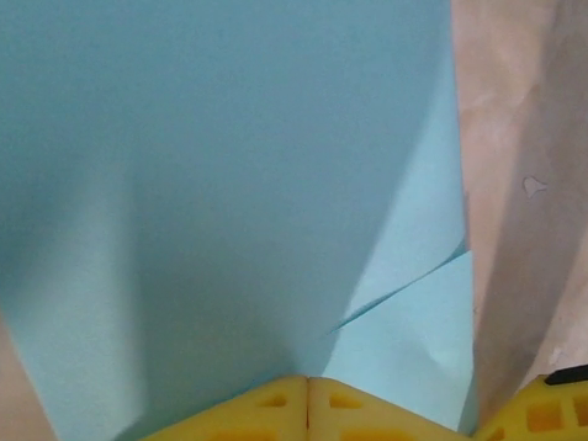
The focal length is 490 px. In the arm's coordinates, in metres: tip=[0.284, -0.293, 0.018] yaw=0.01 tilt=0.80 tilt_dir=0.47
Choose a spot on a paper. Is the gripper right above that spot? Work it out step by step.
Paper: at (190, 138)
Going straight down, the gripper lands at: (295, 396)
Offset right in the image ≈ -0.022 m
Offset up in the image ≈ 0.049 m
Image right, in the arm's axes = (cos(yaw), sin(yaw)) = (cos(0.01), sin(0.01)) = (1.000, 0.010)
Image up, in the arm's axes = (-sin(yaw), cos(yaw)) = (-0.010, 1.000)
Move = offset right × image right + offset up × image up = -0.022 × (1.000, 0.010) + 0.049 × (-0.010, 1.000) = (-0.022, 0.049) m
Goal = tip + move = (0.284, -0.293) + (-0.022, 0.049) = (0.262, -0.244) m
Length of the move = √((-0.022)² + 0.049²) = 0.054 m
Lined up (within 0.02 m)? 0.054 ≥ 0.02, so no
